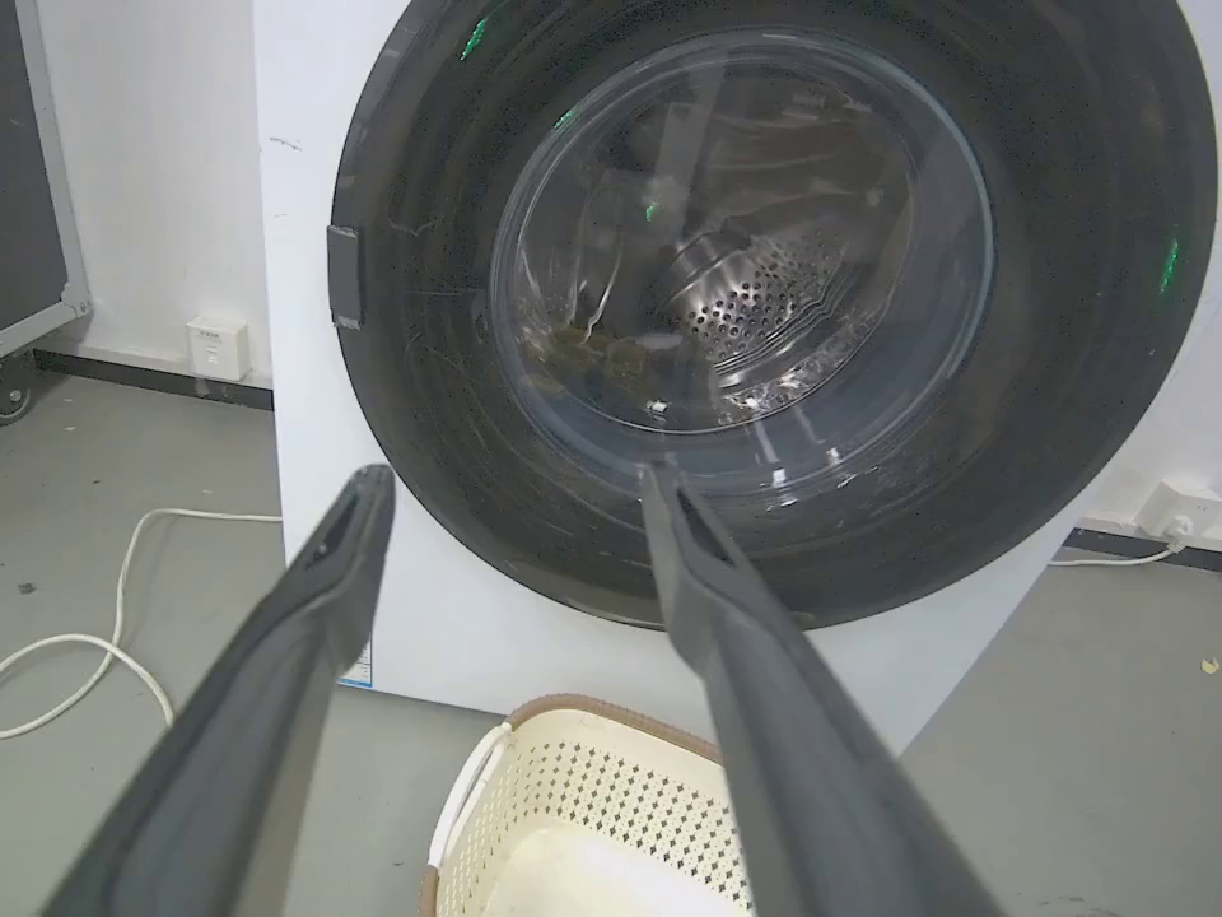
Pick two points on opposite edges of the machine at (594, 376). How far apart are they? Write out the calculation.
Physical size ≈ 56.4 cm
Edges: (276, 376), (1166, 376)
Size in the image = 1166 − 276 = 890 px
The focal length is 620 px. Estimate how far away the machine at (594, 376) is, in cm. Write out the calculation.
Distance from the camera = focal length × physical size / size in the image = 620 × 56.4 / 890 = 39.3 cm
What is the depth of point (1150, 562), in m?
1.052
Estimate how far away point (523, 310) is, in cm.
43.6
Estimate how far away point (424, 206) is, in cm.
37.2
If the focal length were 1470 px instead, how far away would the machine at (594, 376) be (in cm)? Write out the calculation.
Distance from the camera = focal length × physical size / size in the image = 1470 × 56.4 / 890 = 93.2 cm
